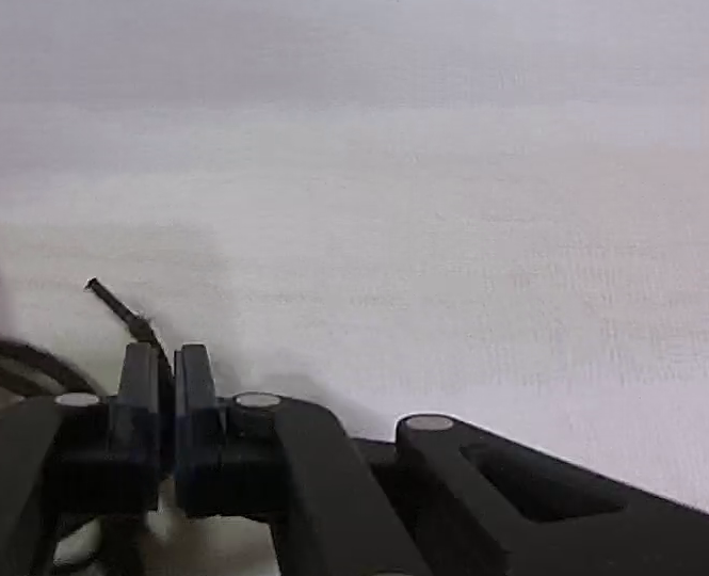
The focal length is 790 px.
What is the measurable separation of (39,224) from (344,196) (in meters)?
0.089

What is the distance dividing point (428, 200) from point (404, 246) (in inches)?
0.72

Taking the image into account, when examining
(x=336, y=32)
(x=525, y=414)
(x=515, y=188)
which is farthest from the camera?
(x=336, y=32)

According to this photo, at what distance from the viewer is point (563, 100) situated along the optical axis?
0.248 m

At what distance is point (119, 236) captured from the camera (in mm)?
215

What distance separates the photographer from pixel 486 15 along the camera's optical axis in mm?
278

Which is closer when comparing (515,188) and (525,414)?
(525,414)

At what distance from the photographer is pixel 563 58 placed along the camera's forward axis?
0.860 ft

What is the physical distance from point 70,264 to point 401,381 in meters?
0.095

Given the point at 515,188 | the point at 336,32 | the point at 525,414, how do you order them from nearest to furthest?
the point at 525,414 < the point at 515,188 < the point at 336,32

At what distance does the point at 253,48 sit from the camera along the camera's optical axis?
0.881 feet

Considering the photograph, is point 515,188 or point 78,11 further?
point 78,11

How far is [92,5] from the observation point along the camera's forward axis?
0.956 feet

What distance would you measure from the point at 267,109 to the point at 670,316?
13.7cm

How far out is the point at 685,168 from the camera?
22.8 centimetres

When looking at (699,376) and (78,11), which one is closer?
(699,376)

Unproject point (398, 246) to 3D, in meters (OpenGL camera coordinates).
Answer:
(0.012, 0.011, -0.211)

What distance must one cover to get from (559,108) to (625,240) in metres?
0.056

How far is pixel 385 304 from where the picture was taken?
0.654ft

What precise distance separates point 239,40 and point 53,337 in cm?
13.4

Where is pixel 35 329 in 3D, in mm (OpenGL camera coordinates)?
(-82, -12, -195)

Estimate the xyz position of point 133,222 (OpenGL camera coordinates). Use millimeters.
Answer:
(-62, 18, -218)

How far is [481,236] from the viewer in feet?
0.697
